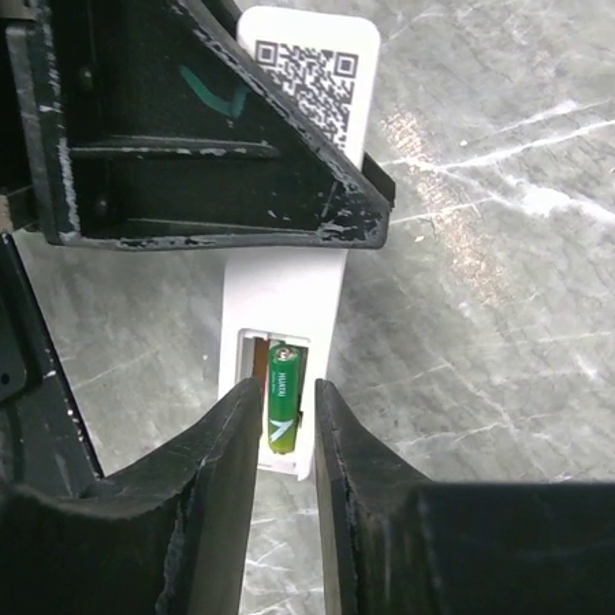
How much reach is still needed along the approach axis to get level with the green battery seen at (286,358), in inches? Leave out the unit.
0.7
